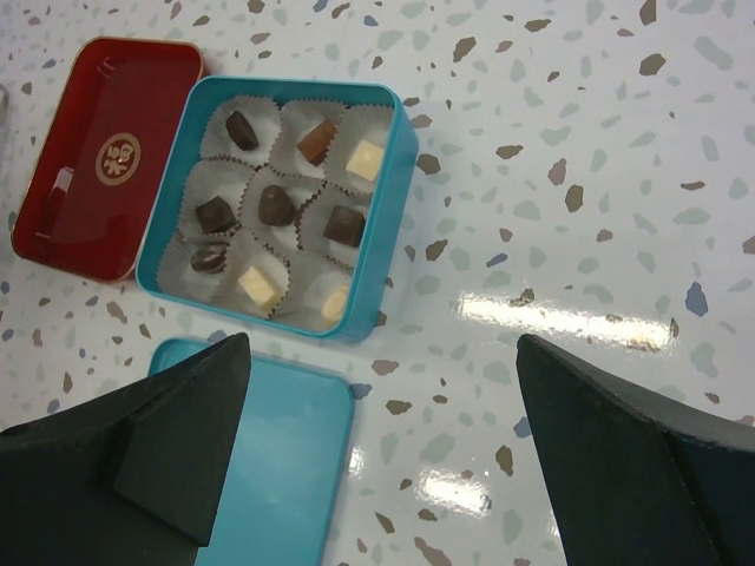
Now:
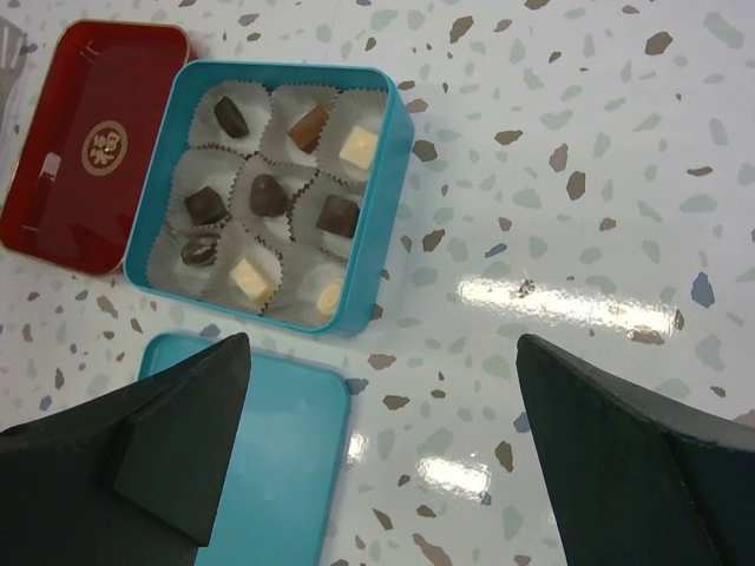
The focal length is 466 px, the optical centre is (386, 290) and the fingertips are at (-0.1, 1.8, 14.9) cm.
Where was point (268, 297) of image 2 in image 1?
[275, 304]
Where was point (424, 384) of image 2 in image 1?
[426, 390]
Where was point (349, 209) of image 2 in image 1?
[355, 219]
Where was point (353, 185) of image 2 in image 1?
[359, 196]
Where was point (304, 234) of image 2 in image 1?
[312, 242]
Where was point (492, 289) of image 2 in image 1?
[493, 297]
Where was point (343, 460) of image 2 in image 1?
[346, 464]
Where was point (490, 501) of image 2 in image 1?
[490, 505]
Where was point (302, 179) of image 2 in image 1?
[310, 190]
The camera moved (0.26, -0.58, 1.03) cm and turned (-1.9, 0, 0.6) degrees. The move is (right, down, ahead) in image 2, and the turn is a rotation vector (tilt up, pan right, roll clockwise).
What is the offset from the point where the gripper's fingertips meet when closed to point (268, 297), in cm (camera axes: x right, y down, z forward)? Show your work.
Match in image 1: (275, 304)
Lens distortion: small
Corrected for the turn = (275, 304) rotated by (1.9, 0, -0.6) degrees = (275, 290)
Parallax in x = 275 - 268 = 7 px, too small to triangulate
Depth ~ 36.1 cm
Right of the camera = (x - centre x) * depth / focal length = (268 - 386) * 36.1 / 466 = -9.1 cm
Down from the camera = (y - centre y) * depth / focal length = (297 - 290) * 36.1 / 466 = 0.5 cm
Offset = (right, down, depth) - fingertips = (-9.1, 0.5, 36.1) - (-0.1, 1.8, 14.9) = (-9.0, -1.3, 21.2) cm
Would closing now pinch that exact spot? no
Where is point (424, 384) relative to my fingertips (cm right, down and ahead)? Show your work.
Match in image 1: (426, 390)
Lens distortion: small, but the shift is too small to rely on once the turn is undone
Depth ~ 32.8 cm
Right of the camera = (x - centre x) * depth / focal length = (424 - 386) * 32.8 / 466 = 2.7 cm
Down from the camera = (y - centre y) * depth / focal length = (384 - 290) * 32.8 / 466 = 6.6 cm
Offset = (right, down, depth) - fingertips = (2.7, 6.6, 32.8) - (-0.1, 1.8, 14.9) = (2.8, 4.8, 17.9) cm
Would closing now pinch that exact spot? no
